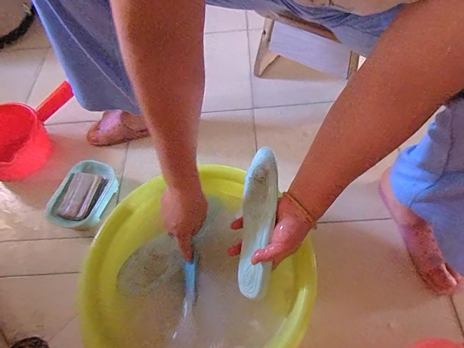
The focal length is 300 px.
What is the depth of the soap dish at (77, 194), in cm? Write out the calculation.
Edge pixels: (101, 162), (63, 227)
True span ≈ 15.5 cm
Span in the image = √((101 - 63)² + (227 - 162)²) = 75 px
Depth = focal length × true span / span in the image = 300 × 15.5 / 75 = 62.0 cm
